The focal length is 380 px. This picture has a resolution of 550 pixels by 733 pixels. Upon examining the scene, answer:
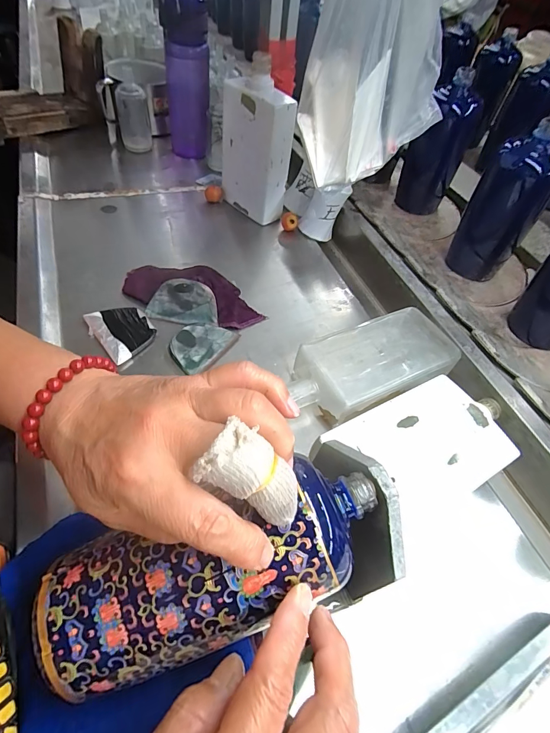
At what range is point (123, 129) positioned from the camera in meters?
0.70

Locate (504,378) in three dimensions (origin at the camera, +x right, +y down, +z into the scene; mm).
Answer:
(257, 14, 424)

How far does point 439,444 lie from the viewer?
13.77 inches

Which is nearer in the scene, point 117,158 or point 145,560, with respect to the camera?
point 145,560

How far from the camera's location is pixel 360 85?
0.35 m

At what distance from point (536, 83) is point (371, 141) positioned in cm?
45.7

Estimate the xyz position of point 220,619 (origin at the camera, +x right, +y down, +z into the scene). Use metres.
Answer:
(-0.027, 0.125, 0.187)

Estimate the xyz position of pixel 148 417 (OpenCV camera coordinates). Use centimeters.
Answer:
(-5.6, 2.3, 16.8)

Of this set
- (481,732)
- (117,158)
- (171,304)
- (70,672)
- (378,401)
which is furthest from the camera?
(117,158)

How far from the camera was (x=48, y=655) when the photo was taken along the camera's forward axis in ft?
0.60

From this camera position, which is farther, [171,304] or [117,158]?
[117,158]

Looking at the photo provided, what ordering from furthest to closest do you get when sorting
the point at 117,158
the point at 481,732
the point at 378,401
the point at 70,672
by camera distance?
the point at 117,158 > the point at 378,401 > the point at 481,732 > the point at 70,672

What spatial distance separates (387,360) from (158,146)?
2.134ft

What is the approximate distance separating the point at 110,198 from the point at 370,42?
45.4cm

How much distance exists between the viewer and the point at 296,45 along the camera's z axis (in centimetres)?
52.2

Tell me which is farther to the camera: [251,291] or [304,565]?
[251,291]

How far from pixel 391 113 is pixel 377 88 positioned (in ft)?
0.19

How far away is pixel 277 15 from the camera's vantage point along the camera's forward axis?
486 millimetres

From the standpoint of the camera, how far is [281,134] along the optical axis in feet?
1.70

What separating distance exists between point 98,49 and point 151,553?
0.87 m

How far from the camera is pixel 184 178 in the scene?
0.69 m

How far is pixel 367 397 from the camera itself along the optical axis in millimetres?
375

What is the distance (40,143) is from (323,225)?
21.40 inches
